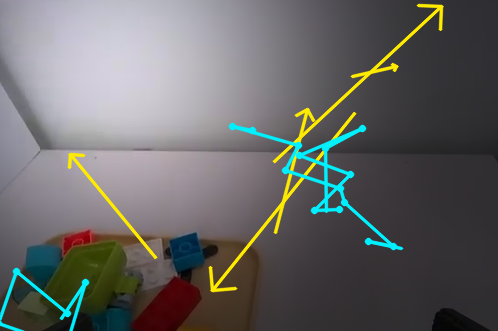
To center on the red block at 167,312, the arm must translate left.
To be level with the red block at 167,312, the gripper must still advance 17.7 cm.
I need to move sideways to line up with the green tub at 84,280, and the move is 18.2 cm left.
